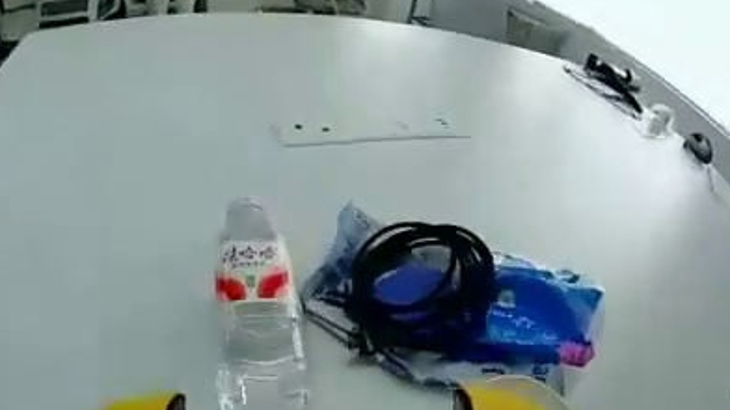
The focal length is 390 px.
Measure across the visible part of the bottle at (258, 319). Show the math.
Real span ≈ 4.4 cm
Opposite edges: (222, 320), (301, 319)
Span in the image = √((301 − 222)² + (320 − 319)²) = 79 px
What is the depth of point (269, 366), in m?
0.194
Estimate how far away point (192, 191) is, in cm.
35.4
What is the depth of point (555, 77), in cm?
105.1
